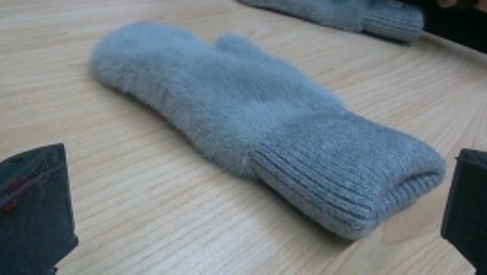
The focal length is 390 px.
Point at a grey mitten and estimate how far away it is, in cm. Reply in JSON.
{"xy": [261, 120], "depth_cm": 20.6}
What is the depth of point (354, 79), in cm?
32.9
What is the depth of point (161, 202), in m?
0.179
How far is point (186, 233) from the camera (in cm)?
16.6
